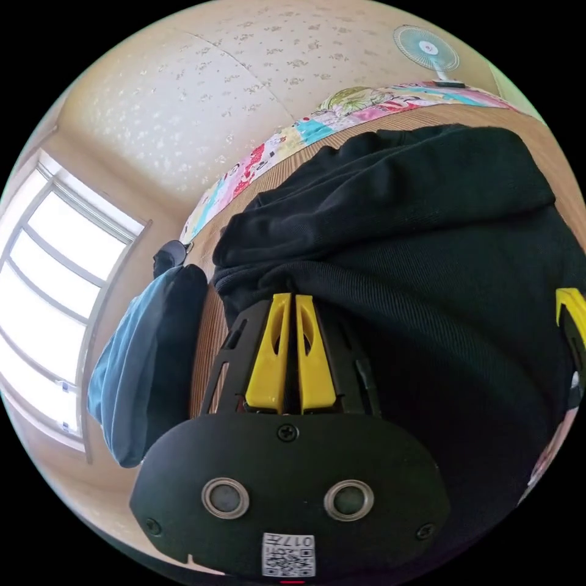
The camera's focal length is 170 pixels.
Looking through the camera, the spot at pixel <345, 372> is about 7.0 centimeters away.
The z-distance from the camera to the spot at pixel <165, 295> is 21.3 centimeters.
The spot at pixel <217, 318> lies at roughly 22.7 centimeters from the camera.
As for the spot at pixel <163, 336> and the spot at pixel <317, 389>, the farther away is the spot at pixel <163, 336>.
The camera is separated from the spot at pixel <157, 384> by 16.4 centimeters.
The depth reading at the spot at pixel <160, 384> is 16.6 centimeters.
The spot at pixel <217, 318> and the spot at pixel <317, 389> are 20.3 centimeters apart.
